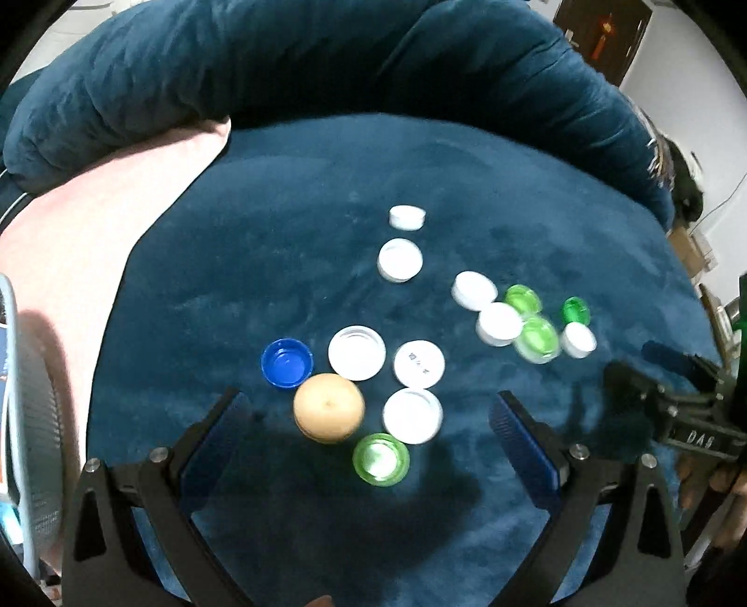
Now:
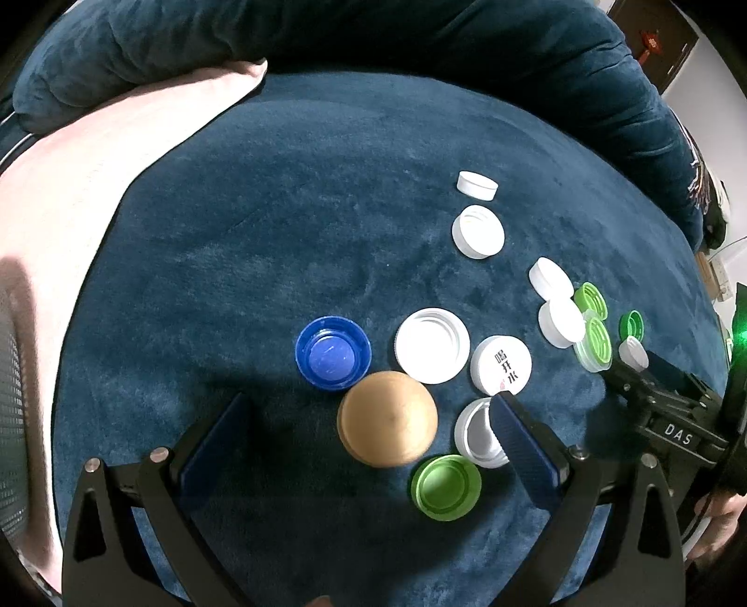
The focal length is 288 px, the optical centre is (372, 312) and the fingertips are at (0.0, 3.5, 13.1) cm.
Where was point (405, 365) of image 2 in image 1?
[336, 368]
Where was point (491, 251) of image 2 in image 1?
[408, 275]
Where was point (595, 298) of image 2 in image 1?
[524, 296]
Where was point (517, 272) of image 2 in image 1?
[438, 287]
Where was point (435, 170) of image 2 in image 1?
[373, 208]
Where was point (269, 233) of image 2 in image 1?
[239, 283]
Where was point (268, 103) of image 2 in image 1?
[234, 163]
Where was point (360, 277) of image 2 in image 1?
[304, 309]
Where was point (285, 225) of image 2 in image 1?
[250, 276]
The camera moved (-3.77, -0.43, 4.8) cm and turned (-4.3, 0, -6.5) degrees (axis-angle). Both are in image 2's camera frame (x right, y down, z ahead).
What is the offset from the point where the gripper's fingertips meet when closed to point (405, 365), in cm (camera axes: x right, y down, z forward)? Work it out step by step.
Same point in image 1: (336, 368)
Lens distortion: small
With the camera's turn undone = (336, 368) rotated by (4.3, 0, 6.5) degrees = (332, 342)
Parallax in x = 332 − 405 = -73 px
Pixels from centre = 332 − 372 = -40 px
Depth = (focal length × move right − pixels from centre × move ahead) ÷ parallax = (288 × (-3.77) − (-40) × 4.8) ÷ (-73) = (-1085.76 − (-192)) ÷ (-73) = -893.76 ÷ (-73) = 12.2 cm
Right of the camera = (x − centre x) × depth ÷ focal length = (405 − 372) × 12.2 ÷ 288 = 1.4 cm
Down from the camera = (y − centre y) × depth ÷ focal length = (365 − 312) × 12.2 ÷ 288 = 2.2 cm
From the fingertips = (right, down, depth) − fingertips = (1.4, 2.2, 12.2) − (0.0, 3.5, 13.1) = (1.4, -1.3, -0.9) cm
Between the fingers? maybe
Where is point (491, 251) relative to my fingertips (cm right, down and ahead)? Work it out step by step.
Same point in image 1: (408, 275)
Lens distortion: too large to triangulate
Depth ≈ 14.9 cm
Right of the camera ≈ 6.7 cm
Down from the camera ≈ -3.4 cm
From the fingertips = (right, down, depth) − fingertips = (6.7, -3.4, 14.9) − (0.0, 3.5, 13.1) = (6.7, -6.9, 1.8) cm
Between the fingers? no
